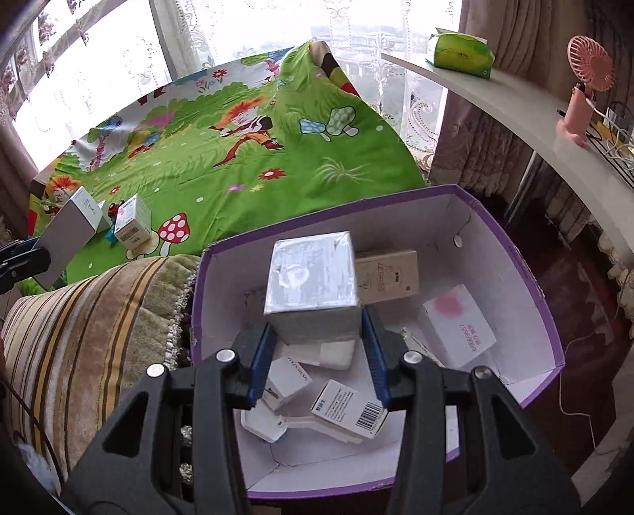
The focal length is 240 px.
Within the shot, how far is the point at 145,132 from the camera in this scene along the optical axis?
1.649 feet

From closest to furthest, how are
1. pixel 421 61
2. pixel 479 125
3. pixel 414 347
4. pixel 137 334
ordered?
pixel 137 334 < pixel 414 347 < pixel 421 61 < pixel 479 125

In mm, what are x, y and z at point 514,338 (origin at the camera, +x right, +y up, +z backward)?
(215, -103, -194)

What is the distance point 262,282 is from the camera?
0.981 feet

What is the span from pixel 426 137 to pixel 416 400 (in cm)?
104.3

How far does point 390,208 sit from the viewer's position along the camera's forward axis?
262 millimetres

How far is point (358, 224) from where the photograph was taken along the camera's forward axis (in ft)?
0.883

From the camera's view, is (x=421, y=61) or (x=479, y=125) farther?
(x=479, y=125)

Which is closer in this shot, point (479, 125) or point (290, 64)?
point (290, 64)

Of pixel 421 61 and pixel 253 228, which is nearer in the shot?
pixel 253 228

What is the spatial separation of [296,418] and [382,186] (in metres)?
0.274

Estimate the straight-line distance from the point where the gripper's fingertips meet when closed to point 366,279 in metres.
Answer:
0.141

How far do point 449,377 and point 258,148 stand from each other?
15.43 inches

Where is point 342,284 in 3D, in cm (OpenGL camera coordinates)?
(0.9, -1.6, -10.0)

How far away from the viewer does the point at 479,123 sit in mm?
690

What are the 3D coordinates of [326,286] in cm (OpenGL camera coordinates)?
(0.2, -1.7, -10.1)

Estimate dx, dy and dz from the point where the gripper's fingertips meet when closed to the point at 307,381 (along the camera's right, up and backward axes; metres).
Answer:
(-0.014, -0.098, -0.087)

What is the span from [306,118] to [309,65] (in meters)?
0.127

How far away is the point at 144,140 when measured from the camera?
504 millimetres

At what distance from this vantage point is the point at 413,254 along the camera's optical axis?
0.259 metres

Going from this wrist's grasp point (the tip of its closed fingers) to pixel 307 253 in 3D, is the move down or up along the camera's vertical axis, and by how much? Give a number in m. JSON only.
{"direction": "up", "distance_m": 0.033}

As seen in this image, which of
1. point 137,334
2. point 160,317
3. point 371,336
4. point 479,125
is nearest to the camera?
point 371,336

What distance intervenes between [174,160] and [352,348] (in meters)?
0.461

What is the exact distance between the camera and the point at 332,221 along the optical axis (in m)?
0.257

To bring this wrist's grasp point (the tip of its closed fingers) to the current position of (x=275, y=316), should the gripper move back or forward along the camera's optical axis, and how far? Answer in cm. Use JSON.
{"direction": "back", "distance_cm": 3.2}

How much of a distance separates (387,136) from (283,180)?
5.97 inches

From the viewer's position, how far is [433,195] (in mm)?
259
